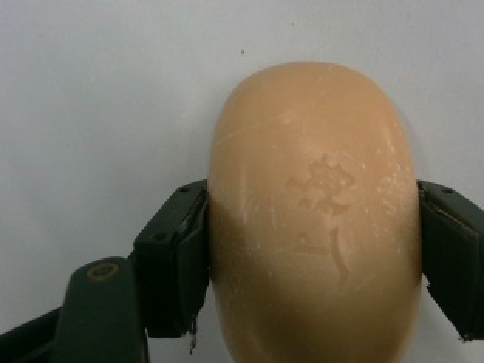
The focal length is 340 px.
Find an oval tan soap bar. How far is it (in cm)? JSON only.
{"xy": [314, 235], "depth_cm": 7.4}
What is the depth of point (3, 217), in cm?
10.7
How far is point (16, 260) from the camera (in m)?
0.11
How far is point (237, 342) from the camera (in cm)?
7.9
